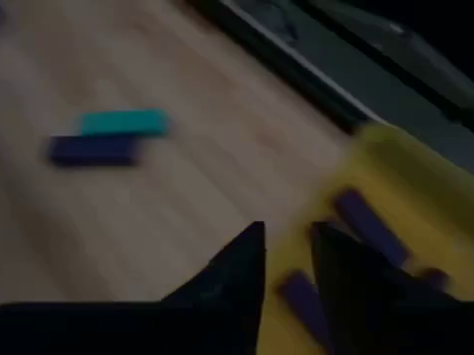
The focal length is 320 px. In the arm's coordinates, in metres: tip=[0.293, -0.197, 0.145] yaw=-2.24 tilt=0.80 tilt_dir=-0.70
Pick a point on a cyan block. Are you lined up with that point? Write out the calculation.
Cyan block: pixel (122, 120)
Where the gripper would land if it went straight down: (266, 288)
Error right in the picture ~ -0.132 m
Error up in the picture ~ 0.144 m
Picture right, in the arm's axes = (cos(yaw), sin(yaw)) = (cos(-2.24), sin(-2.24)) = (-0.620, -0.784)
Picture up, in the arm's axes = (-sin(yaw), cos(yaw)) = (0.784, -0.620)
Move = error right * picture right + error up * picture up = -0.132 * (-0.620, -0.784) + 0.144 * (0.784, -0.620) = (0.195, 0.014) m
Target = tip + move = (0.293, -0.197) + (0.195, 0.014) = (0.488, -0.183) m
Length of the move = sqrt(0.195**2 + 0.014**2) = 0.196 m
Lined up (within 0.02 m)? 0.196 >= 0.02, so no
